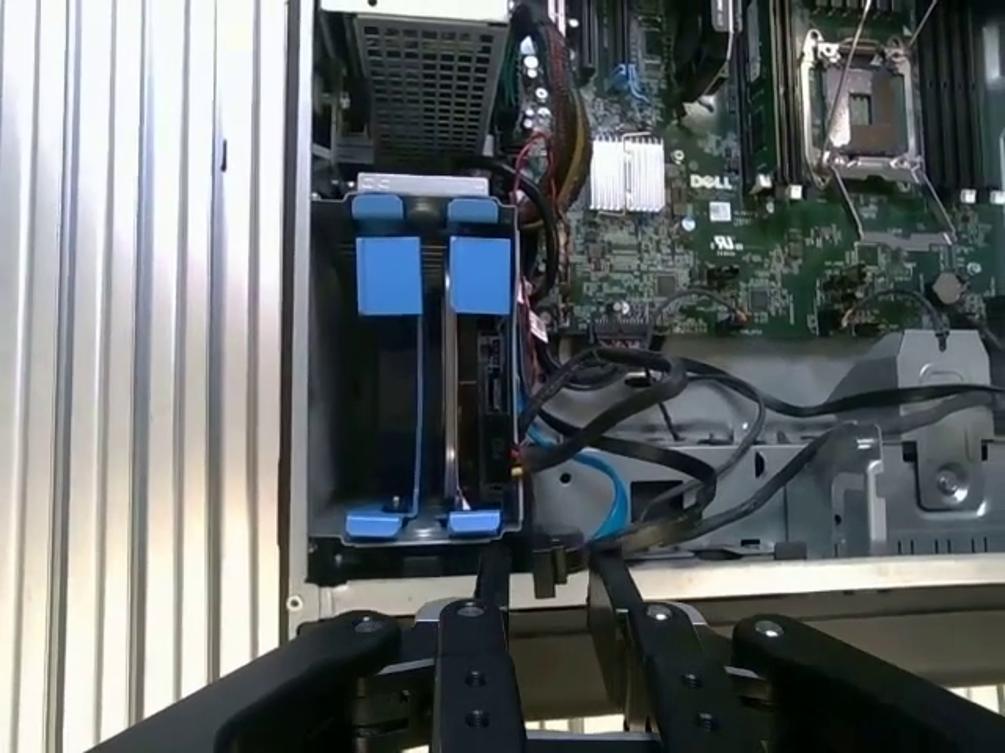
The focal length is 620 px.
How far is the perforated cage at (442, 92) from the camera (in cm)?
24.5
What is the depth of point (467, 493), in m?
0.208
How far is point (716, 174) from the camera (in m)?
0.369
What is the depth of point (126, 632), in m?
0.326
